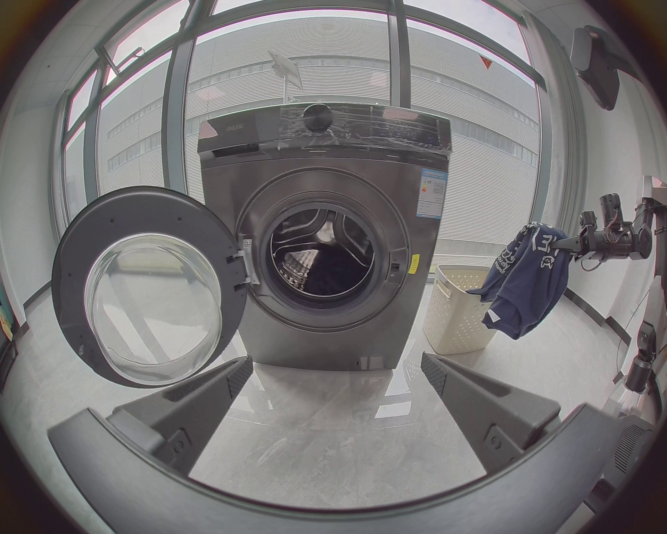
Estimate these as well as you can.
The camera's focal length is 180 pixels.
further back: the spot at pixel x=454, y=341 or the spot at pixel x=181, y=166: spot at pixel x=181, y=166
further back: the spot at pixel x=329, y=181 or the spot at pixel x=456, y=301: spot at pixel x=456, y=301
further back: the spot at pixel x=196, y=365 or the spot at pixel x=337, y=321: spot at pixel x=337, y=321
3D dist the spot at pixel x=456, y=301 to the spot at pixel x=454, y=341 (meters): 0.215
